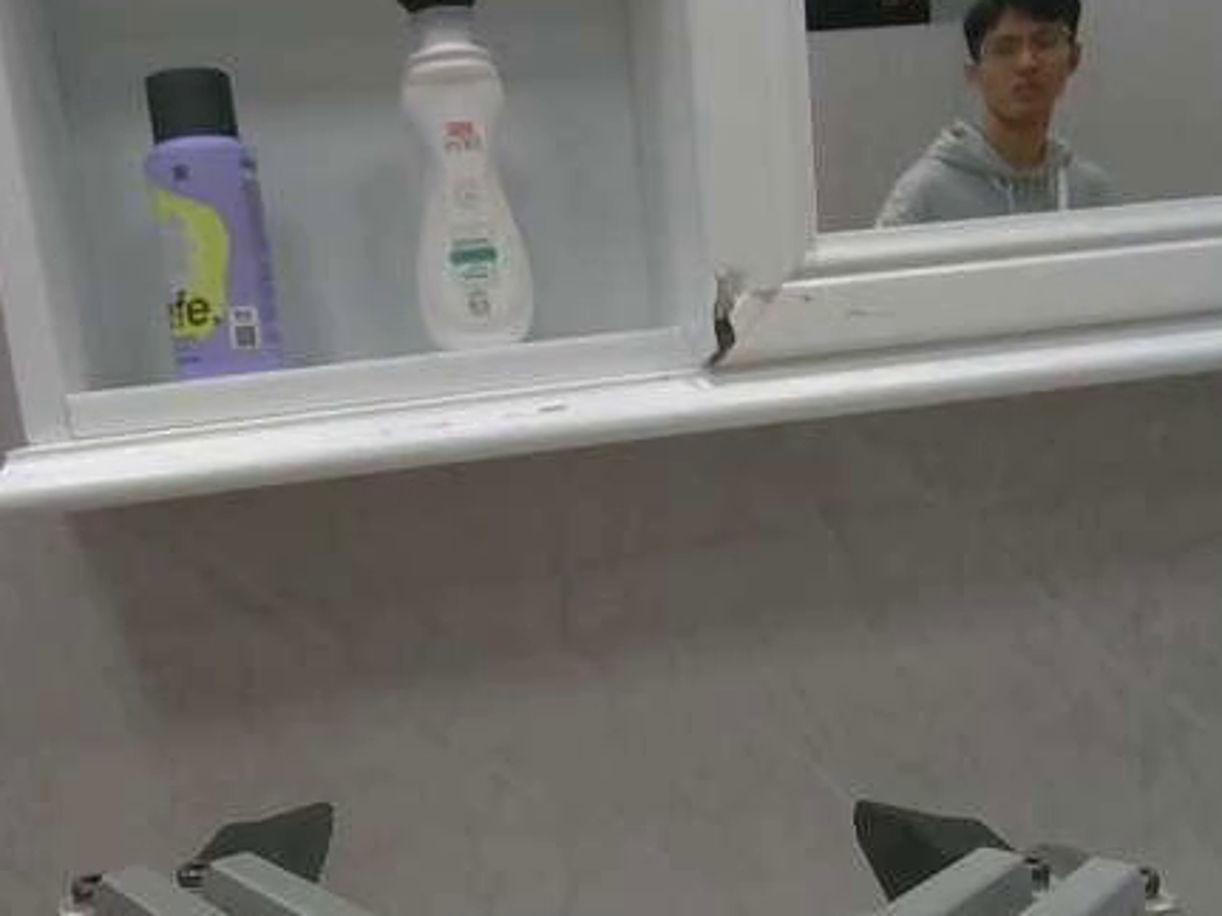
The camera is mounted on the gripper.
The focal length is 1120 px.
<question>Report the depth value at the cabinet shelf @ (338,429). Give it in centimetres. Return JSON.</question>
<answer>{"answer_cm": 44.4}</answer>
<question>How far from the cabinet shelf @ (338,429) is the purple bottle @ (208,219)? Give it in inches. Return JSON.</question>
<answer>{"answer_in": 3.9}</answer>
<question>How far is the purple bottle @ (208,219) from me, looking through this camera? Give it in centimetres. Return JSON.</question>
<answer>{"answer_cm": 44.5}</answer>
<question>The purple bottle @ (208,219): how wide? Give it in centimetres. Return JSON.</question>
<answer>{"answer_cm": 3.7}</answer>
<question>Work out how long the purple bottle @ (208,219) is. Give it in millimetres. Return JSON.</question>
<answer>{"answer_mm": 120}</answer>
